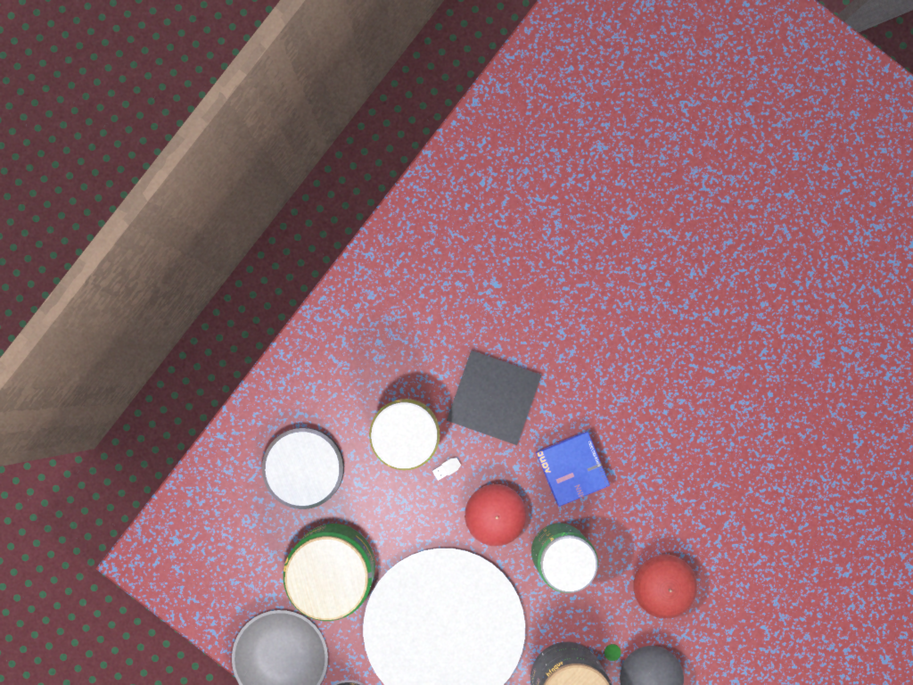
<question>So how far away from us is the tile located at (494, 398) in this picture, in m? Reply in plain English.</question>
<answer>Maybe 1.83 m.</answer>
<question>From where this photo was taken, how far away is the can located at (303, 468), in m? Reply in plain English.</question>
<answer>Roughly 1.80 m from the viewpoint.</answer>
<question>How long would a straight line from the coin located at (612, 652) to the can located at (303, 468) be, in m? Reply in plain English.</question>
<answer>It comes to 0.38 m.</answer>
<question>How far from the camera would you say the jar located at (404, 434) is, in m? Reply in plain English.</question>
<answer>Depth: 1.71 m.</answer>
